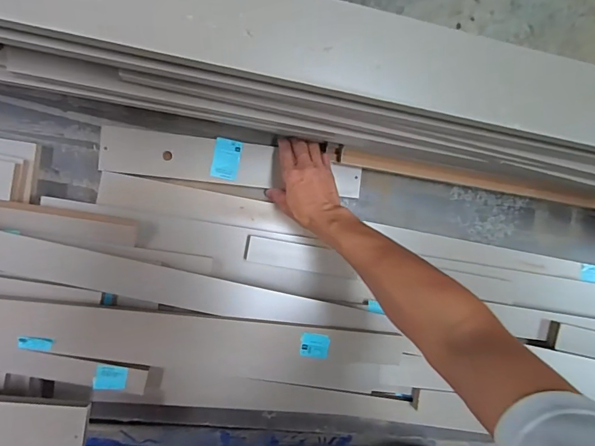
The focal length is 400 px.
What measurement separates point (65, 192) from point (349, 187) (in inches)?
17.23

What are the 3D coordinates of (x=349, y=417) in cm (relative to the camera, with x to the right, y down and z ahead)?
(8.5, 31.8, 65.0)

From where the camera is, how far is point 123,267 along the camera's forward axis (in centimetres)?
53.3

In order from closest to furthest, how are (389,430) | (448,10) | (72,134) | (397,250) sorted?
(397,250)
(72,134)
(389,430)
(448,10)

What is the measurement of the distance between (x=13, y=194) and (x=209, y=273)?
0.290 metres

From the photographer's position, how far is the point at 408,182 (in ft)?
2.231

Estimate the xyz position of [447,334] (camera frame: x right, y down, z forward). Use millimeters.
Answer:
(138, 104, 372)

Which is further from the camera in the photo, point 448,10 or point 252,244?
point 448,10

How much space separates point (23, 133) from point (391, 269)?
0.569 metres

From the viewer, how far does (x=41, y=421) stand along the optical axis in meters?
0.474

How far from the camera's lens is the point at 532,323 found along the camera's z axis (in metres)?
0.664

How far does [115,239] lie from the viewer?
0.544 meters

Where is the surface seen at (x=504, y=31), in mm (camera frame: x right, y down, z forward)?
(717, -665, 1400)

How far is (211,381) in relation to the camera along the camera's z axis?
601mm

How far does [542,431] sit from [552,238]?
575 mm

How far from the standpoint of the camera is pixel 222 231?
0.599m

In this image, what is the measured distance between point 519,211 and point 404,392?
0.380 metres

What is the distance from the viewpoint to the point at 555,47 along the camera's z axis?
143.3 cm

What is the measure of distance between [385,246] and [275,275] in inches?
7.96

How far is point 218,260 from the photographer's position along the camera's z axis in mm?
591

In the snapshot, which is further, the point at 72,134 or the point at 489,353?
the point at 72,134

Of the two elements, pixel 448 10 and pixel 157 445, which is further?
pixel 448 10

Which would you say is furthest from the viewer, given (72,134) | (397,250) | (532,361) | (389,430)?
(389,430)
